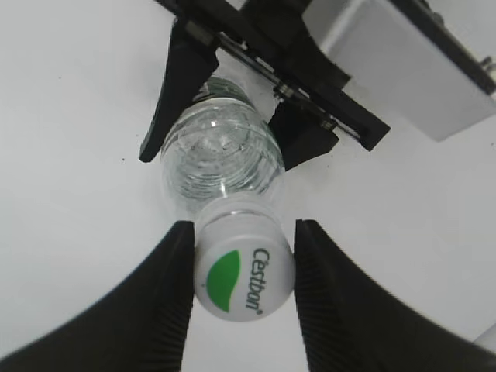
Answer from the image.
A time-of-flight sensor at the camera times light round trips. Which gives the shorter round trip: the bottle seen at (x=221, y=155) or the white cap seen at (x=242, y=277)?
the white cap
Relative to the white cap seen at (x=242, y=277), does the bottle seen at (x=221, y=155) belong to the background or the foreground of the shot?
the background
